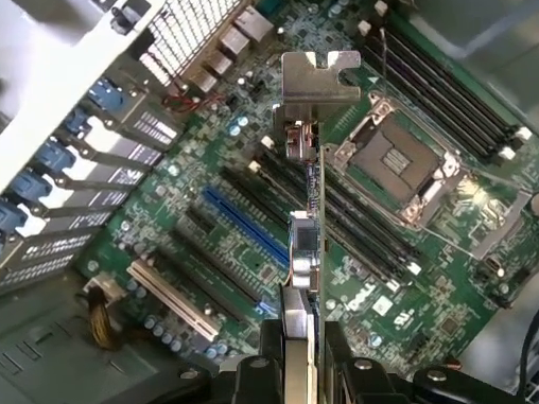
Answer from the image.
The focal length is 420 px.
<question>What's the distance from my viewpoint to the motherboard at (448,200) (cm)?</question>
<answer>33.2 cm</answer>
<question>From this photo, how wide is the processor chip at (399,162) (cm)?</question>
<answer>5.5 cm</answer>
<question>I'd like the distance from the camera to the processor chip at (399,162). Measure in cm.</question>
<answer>33.1 cm</answer>
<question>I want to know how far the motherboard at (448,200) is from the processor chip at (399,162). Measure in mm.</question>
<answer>50 mm</answer>
